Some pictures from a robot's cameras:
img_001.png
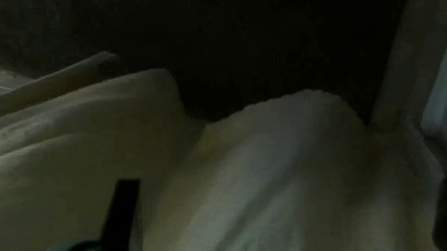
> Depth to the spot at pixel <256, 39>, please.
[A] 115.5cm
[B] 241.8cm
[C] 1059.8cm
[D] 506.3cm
A
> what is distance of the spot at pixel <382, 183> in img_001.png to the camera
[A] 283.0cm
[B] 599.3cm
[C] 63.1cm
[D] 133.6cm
C
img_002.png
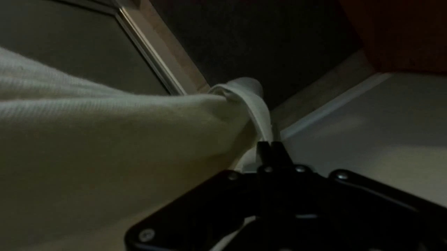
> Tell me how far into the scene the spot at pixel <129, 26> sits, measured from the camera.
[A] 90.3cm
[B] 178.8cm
A
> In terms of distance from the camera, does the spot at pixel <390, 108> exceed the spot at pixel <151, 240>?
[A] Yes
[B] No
A
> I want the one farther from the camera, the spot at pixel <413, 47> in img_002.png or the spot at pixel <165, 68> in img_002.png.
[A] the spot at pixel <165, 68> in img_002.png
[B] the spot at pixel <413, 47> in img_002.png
A
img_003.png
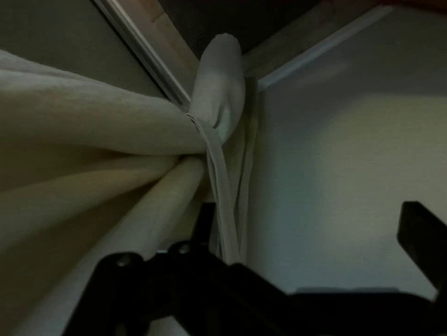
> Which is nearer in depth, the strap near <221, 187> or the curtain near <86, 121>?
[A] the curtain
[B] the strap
A
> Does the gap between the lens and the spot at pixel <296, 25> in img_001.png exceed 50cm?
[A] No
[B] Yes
B
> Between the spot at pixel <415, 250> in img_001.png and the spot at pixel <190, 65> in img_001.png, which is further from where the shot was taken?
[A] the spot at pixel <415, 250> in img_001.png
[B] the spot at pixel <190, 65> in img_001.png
B
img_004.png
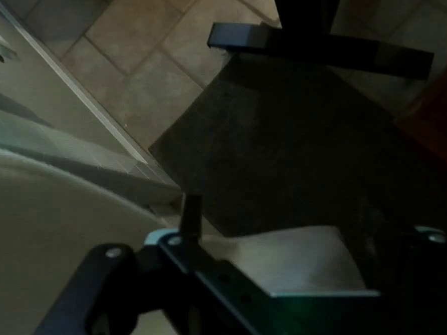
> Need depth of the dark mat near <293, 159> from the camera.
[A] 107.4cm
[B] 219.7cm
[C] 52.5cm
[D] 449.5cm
A
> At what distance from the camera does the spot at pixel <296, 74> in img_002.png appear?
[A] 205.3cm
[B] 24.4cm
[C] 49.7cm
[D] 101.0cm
D
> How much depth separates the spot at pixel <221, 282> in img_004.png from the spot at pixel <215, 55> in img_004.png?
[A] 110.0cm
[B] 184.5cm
A
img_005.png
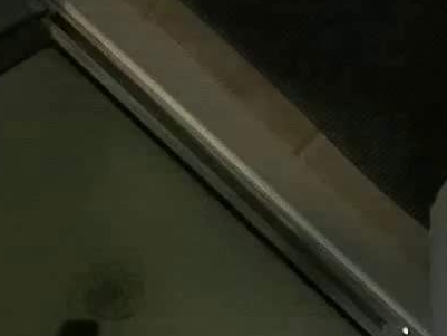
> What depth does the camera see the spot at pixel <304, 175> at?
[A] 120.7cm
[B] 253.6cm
A
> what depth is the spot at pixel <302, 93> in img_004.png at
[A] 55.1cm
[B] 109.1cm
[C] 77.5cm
B
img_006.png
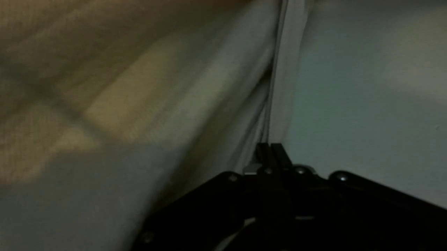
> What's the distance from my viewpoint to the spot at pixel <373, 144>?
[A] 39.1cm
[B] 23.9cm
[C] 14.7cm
B
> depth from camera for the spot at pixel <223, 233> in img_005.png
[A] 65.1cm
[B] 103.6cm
B
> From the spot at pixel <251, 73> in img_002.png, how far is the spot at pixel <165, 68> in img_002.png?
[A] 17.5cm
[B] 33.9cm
B
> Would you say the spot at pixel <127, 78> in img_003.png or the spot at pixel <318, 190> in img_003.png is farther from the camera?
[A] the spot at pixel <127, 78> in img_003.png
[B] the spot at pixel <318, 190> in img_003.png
A
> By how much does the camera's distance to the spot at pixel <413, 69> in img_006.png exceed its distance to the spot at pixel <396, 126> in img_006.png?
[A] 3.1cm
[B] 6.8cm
B
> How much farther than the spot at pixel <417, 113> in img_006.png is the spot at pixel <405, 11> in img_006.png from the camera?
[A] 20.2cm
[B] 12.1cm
A
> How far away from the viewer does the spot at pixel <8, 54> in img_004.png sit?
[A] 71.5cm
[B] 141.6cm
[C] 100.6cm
C
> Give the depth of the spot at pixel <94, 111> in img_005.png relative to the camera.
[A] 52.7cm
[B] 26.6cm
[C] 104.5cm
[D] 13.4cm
C
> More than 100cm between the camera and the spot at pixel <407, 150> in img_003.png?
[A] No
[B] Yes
A
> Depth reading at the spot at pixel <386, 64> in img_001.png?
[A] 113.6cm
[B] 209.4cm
A
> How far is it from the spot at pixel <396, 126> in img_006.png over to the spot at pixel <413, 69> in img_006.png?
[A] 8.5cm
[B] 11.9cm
B
